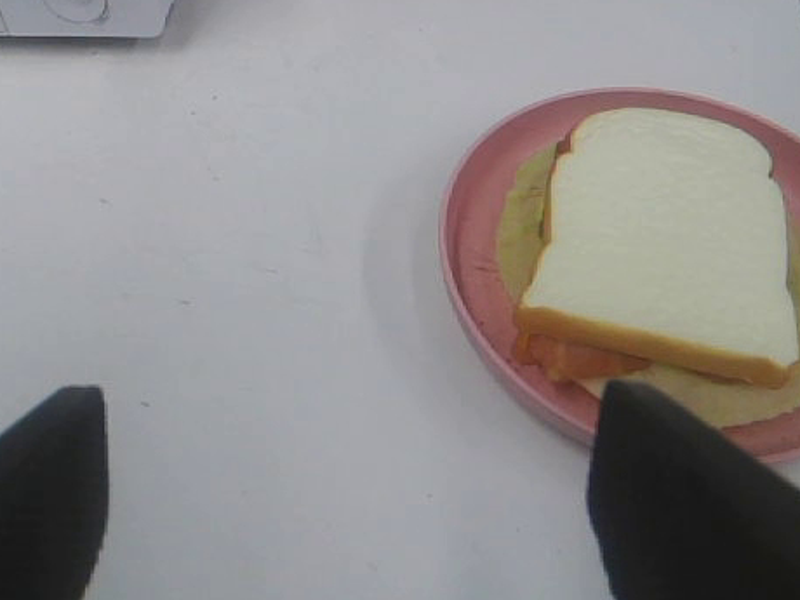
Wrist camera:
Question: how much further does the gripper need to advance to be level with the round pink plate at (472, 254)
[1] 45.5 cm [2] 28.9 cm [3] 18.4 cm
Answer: 2

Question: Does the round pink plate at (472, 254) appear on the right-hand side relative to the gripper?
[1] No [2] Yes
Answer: 2

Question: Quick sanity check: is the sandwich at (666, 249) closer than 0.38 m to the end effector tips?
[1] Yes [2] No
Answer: 1

